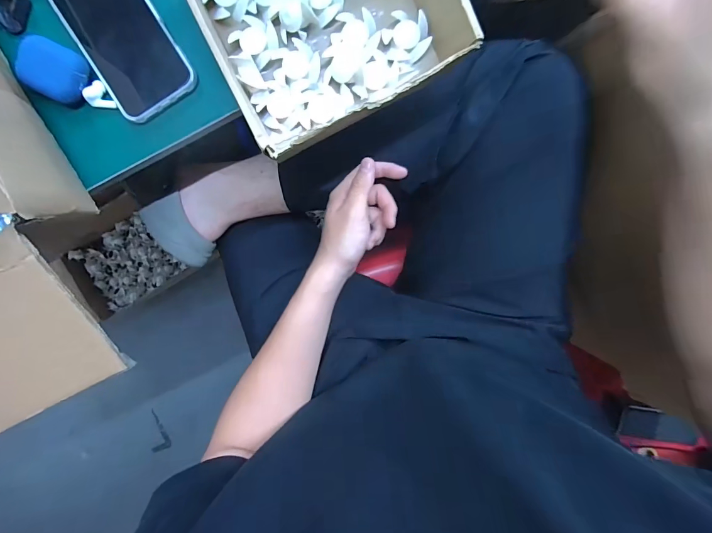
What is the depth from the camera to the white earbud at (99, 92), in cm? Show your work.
Edge pixels: (94, 79), (114, 109)
Real size across the view: about 3.5 cm
Size in the image = sqrt((114 - 94)^2 + (109 - 79)^2) = 36 px
Focal length: about 350 px
Distance from the camera = focal length * real size / size in the image = 350 * 3.5 / 36 = 34.0 cm
